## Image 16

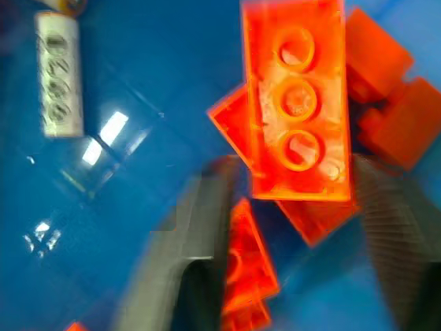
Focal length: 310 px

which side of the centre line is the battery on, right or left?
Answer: Left
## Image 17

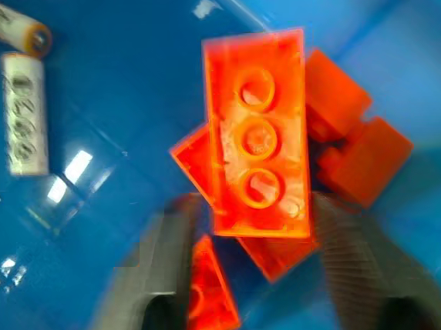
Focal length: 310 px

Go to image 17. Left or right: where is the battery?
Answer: Left
